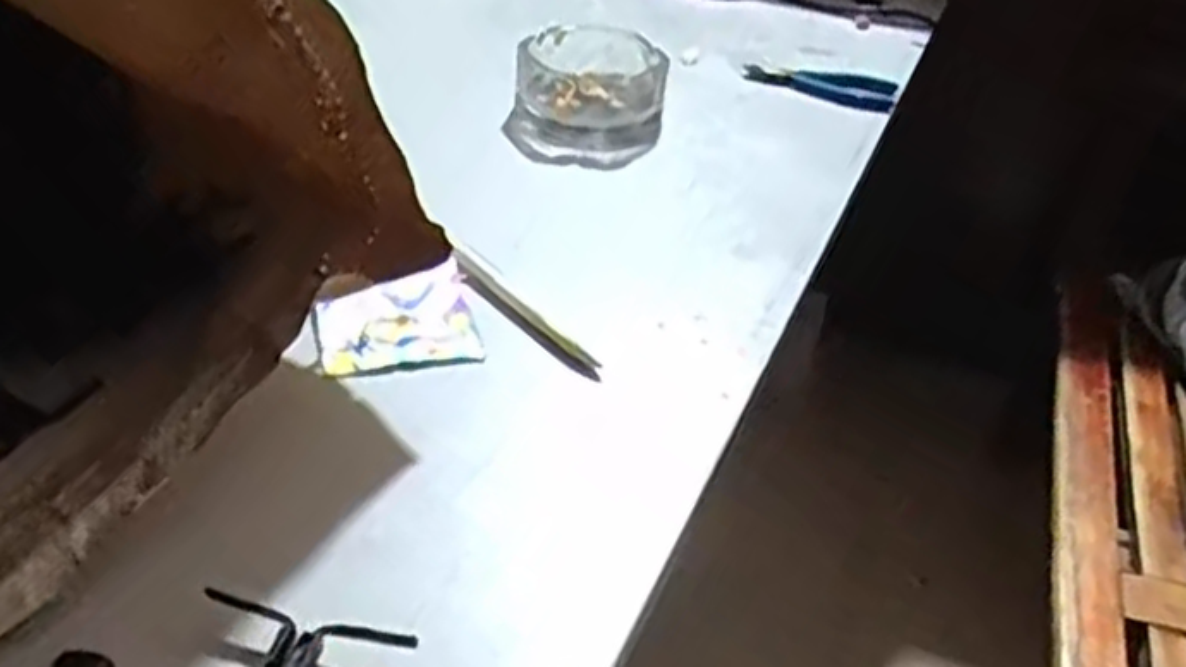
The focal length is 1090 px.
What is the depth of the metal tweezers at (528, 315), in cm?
60.6
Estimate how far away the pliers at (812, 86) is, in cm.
91.6
